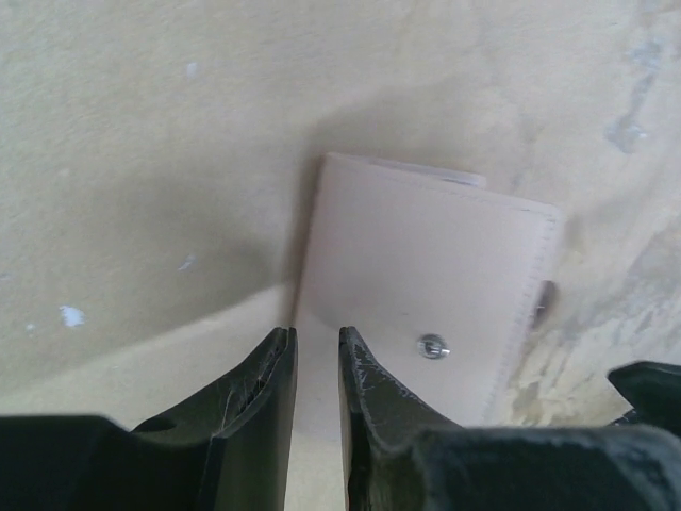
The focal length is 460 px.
- the surface at x=350, y=198 z-depth (centimeters): 15.5
- further back: the surface at x=57, y=234 or the surface at x=221, y=452: surface at x=57, y=234
- additional distance the surface at x=434, y=280 beyond the surface at x=86, y=211 (centimeters): 2.0
- distance from camera to the surface at x=102, y=240 (centimeters): 13.4
